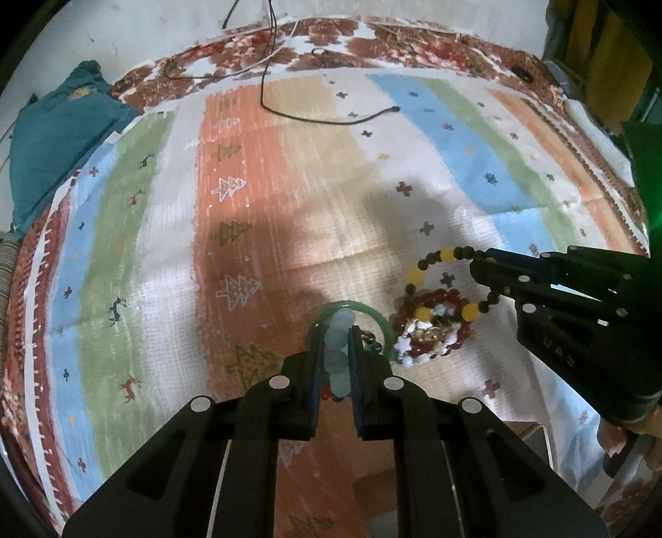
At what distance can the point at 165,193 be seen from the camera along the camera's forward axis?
0.834 ft

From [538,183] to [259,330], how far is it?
1.490 feet

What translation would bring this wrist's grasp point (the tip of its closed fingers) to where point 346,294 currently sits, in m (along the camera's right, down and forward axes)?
(0.010, -0.017, 0.087)

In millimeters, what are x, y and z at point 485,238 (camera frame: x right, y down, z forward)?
(163, -37, 240)

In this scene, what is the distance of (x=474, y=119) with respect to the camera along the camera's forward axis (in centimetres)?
36.1

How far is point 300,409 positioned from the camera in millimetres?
68

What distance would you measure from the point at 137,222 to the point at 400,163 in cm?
33.1

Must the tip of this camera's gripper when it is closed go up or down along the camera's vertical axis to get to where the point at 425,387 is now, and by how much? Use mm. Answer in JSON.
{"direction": "down", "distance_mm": 59}

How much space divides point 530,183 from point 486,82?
1.501ft

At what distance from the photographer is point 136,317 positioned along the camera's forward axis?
0.19 meters

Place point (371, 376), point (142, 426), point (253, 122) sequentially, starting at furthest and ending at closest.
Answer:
point (253, 122)
point (142, 426)
point (371, 376)

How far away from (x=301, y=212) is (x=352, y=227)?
5.3 cm

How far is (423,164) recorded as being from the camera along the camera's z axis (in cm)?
28.6

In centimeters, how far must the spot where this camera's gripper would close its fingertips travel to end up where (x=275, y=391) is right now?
6.1

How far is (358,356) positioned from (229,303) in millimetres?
149

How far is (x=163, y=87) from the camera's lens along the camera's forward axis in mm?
386

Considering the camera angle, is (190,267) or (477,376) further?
(190,267)

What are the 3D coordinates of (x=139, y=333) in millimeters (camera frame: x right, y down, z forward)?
(-187, 57, 184)

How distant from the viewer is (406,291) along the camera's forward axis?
0.725ft

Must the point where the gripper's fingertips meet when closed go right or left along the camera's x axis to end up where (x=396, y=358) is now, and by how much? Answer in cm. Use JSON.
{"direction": "right", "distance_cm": 5.0}

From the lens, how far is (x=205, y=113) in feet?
1.06

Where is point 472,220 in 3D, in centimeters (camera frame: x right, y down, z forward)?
(15.0, -5.8, 24.7)

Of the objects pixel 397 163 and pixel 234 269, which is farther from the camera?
pixel 397 163

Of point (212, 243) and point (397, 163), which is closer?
point (212, 243)

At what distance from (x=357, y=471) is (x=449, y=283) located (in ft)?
0.61

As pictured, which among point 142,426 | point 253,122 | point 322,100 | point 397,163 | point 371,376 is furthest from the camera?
point 322,100

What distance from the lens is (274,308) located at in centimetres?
20.8
